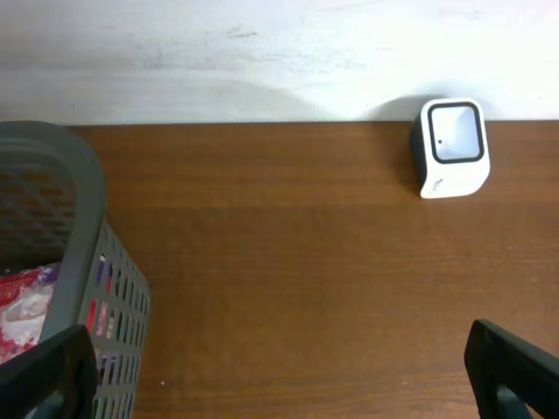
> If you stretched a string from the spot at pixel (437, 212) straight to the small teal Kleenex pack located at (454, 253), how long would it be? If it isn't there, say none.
none
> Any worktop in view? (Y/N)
Y
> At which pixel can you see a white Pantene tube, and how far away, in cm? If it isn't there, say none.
none
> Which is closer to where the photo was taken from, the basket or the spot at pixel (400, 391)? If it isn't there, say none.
the basket
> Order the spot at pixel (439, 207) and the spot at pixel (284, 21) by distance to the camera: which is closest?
the spot at pixel (284, 21)
